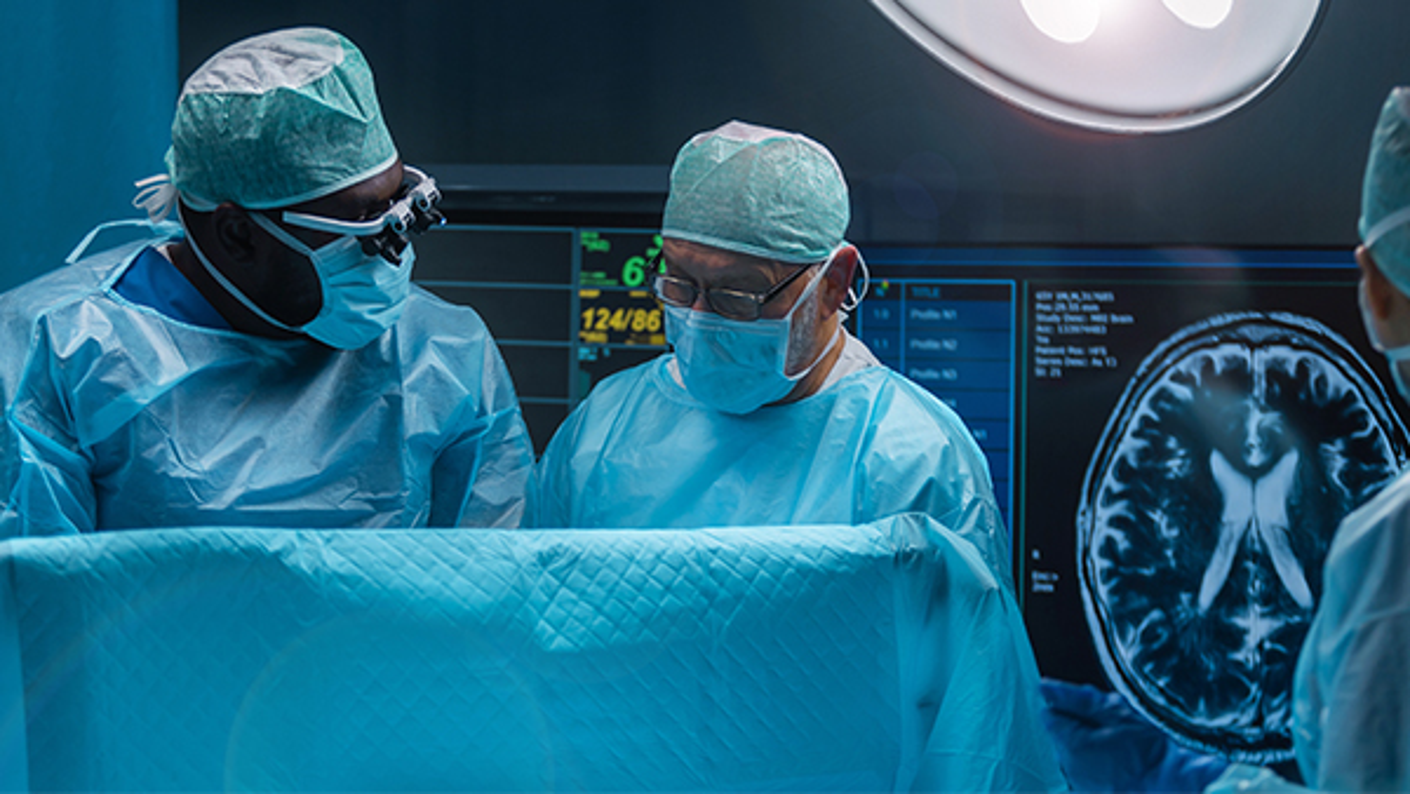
The span of the green surgical cap at (278, 123) from edge to edge is 0.20 m.
The distance separating the medical display screen at (1072, 431) and the surgical face mask at (341, 290) is roughly 1.06 m.
By my estimate, the surgical face mask at (341, 290) is 1.21 m from the camera.
By my estimate, the green surgical cap at (278, 123) is 1.17 m from the camera.
